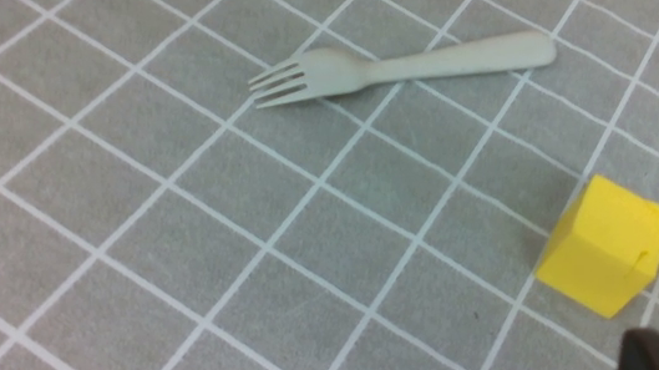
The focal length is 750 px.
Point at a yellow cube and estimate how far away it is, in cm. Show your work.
Position in the image: (602, 244)
Edge pixels: (577, 301), (636, 196)
Apparent size = sqrt((636 - 577)^2 + (301 - 196)^2) = 120 px
Physical size: about 4.9 cm
Depth = focal length * physical size / apparent size = 750 * 4.9 / 120 = 30.6 cm
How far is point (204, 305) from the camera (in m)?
0.28
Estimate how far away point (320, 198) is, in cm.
31.2
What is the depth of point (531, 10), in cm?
40.2
